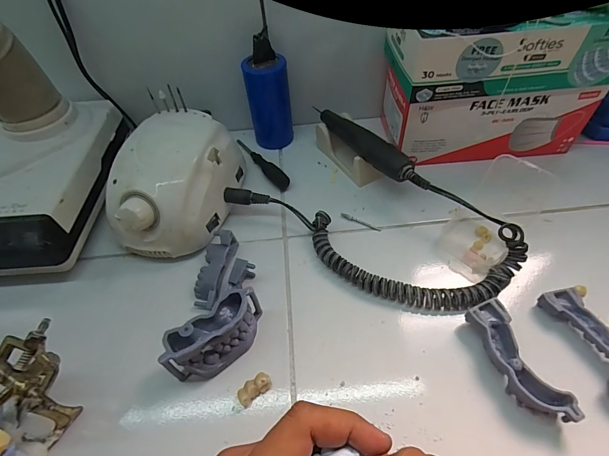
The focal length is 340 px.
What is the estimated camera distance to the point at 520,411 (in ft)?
0.77

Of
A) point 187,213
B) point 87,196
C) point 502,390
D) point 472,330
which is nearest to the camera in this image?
point 502,390

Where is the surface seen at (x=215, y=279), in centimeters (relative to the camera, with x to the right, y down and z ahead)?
(-7.9, 4.6, 30.5)

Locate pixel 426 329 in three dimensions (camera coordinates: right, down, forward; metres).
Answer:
(0.100, 0.084, 0.280)

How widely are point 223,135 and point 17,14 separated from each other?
407mm

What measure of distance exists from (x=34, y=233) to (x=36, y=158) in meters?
0.09

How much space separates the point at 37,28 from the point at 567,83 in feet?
2.24

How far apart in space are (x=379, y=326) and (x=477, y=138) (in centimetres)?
23.3

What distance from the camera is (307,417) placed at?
6.79 inches

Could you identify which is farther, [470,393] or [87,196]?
[87,196]

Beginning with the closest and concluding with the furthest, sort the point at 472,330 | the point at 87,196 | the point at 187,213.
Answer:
the point at 472,330 → the point at 187,213 → the point at 87,196

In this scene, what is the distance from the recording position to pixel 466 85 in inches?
12.42

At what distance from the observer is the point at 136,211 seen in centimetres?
29.3

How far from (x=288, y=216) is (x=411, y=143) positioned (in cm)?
15.6

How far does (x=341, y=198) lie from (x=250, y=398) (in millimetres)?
217

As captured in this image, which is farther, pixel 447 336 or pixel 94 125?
pixel 94 125

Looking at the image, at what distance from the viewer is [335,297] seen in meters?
0.30

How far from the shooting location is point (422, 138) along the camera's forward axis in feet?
1.20

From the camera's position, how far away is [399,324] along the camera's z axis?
0.28 meters

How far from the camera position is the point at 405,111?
347 millimetres

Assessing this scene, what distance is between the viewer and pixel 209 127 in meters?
0.34

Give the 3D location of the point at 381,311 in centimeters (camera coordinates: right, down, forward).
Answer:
(6.6, 7.2, 29.2)

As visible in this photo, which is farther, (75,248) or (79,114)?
(79,114)
